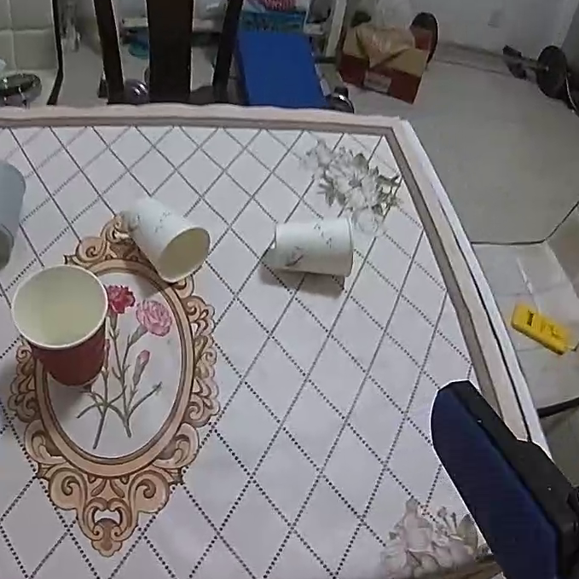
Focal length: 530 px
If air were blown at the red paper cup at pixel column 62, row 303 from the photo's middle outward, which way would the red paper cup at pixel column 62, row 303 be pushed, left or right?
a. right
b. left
b.
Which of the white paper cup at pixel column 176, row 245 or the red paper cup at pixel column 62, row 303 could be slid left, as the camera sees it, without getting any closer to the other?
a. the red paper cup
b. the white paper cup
a.
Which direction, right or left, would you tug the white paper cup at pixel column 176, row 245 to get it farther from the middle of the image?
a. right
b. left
b.
